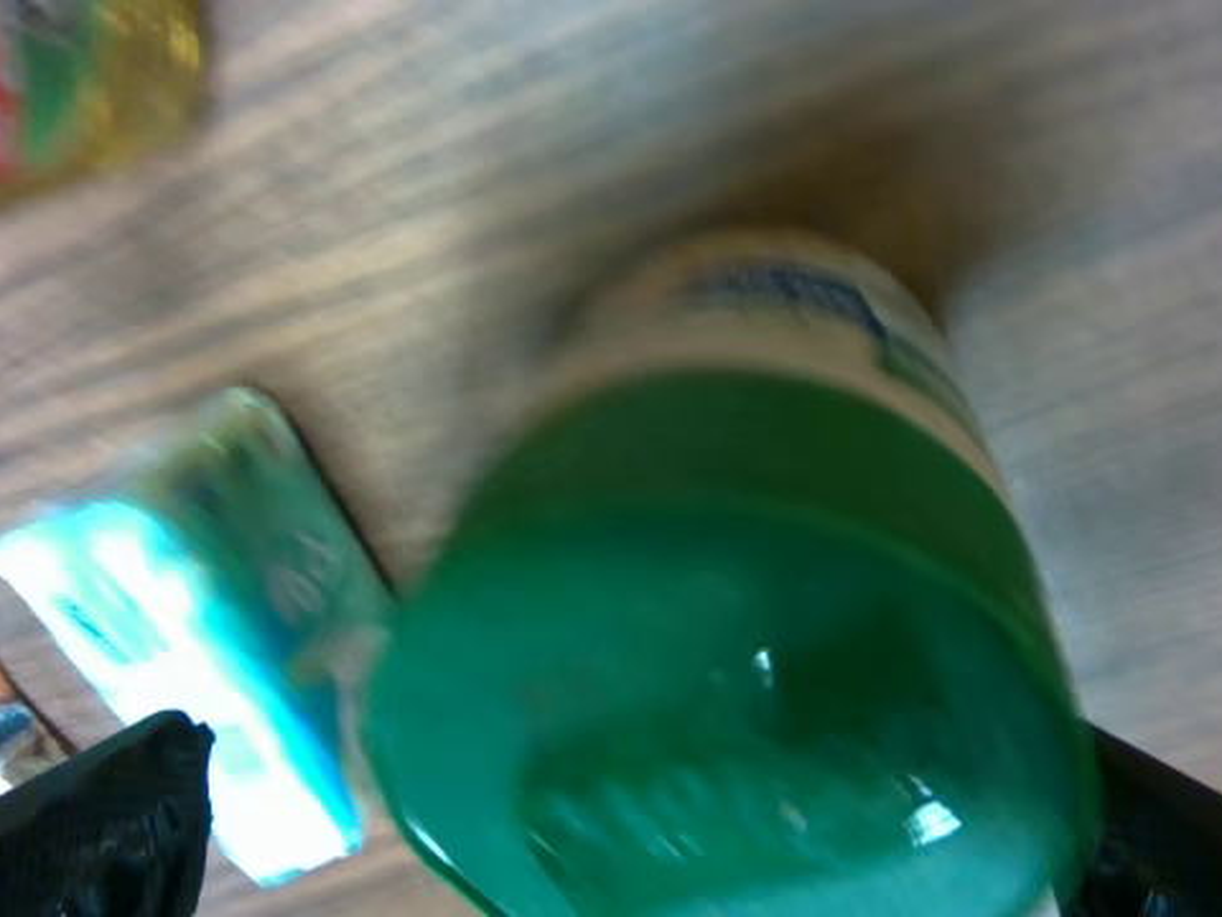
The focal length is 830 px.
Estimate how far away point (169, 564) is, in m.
0.126
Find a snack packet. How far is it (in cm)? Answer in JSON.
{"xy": [197, 582], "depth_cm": 12.9}
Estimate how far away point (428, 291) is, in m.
0.147
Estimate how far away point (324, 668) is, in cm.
15.2
